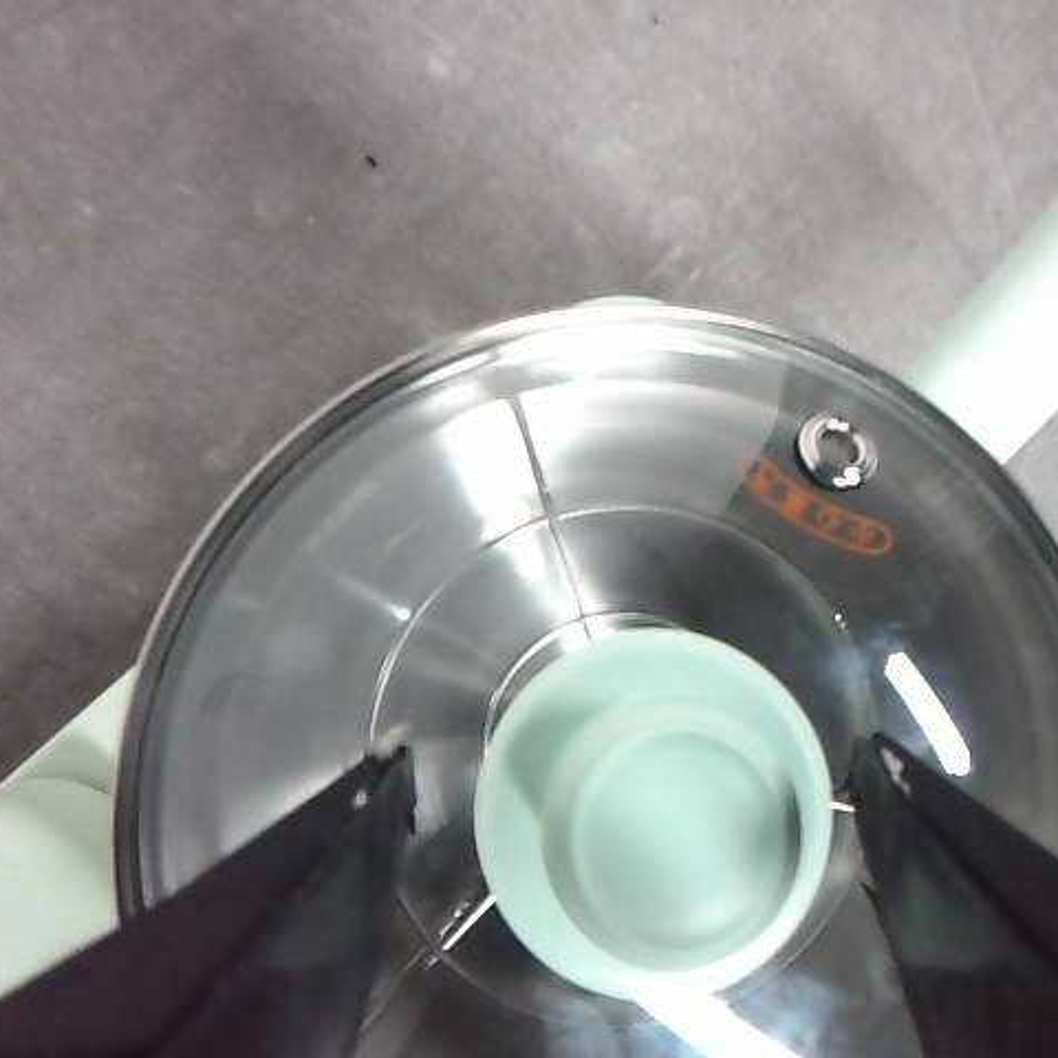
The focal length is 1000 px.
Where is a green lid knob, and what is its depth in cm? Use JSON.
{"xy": [653, 805], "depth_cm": 11.3}
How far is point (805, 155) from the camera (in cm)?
33.1
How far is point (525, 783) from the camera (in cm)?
13.3
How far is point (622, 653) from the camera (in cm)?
12.7
